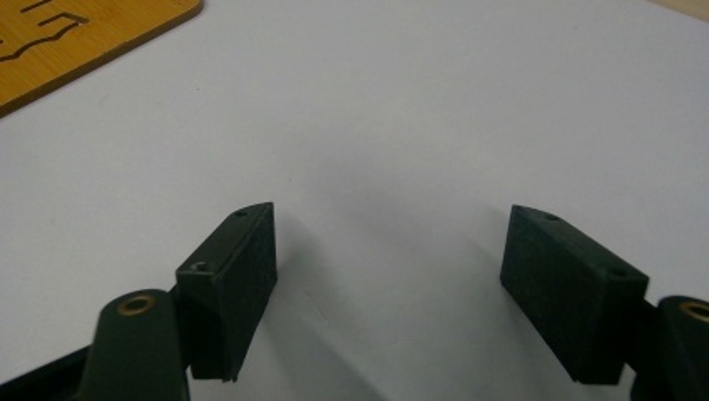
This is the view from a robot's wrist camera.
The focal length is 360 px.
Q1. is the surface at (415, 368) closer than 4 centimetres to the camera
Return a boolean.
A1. False

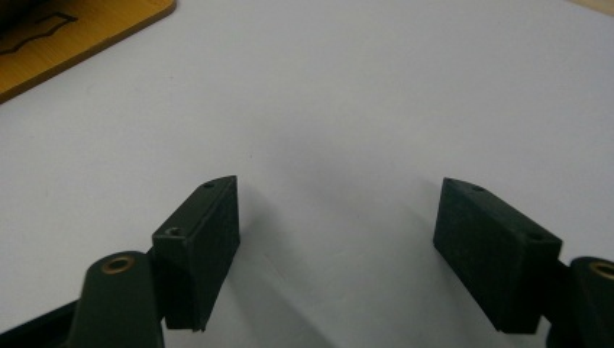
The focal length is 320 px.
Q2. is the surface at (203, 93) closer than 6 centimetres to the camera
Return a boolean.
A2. False

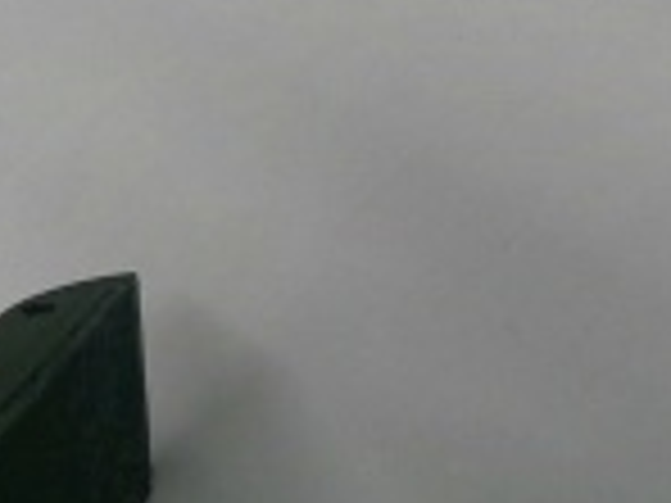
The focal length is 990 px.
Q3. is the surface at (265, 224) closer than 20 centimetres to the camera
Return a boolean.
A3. True

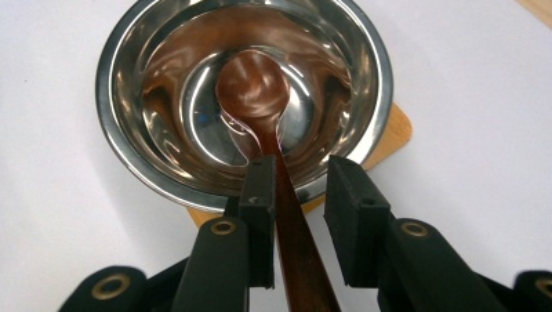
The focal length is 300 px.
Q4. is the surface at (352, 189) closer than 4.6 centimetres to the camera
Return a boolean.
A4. False

